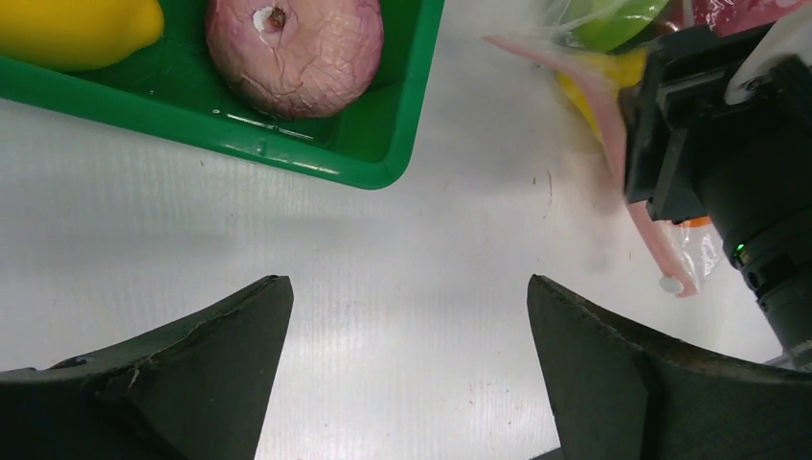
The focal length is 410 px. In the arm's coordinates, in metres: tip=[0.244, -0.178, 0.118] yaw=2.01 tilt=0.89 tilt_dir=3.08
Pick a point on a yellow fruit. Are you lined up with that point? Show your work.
Yellow fruit: at (72, 35)
Where the gripper would land if lowered straight down: (318, 243)
Offset right in the image: about -0.097 m
Offset up in the image: about 0.084 m
Image right, in the arm's axes = (cos(yaw), sin(yaw)) = (cos(2.01), sin(2.01)) = (-0.425, 0.905)
Image up, in the arm's axes = (-sin(yaw), cos(yaw)) = (-0.905, -0.425)
Move = offset right * image right + offset up * image up = -0.097 * (-0.425, 0.905) + 0.084 * (-0.905, -0.425) = (-0.035, -0.123) m
New position = tip + move = (0.244, -0.178) + (-0.035, -0.123) = (0.209, -0.301) m
Distance to move = sqrt((-0.035)^2 + (-0.123)^2) = 0.128 m
Lined up (within 0.02 m)? 0.128 >= 0.02, so no
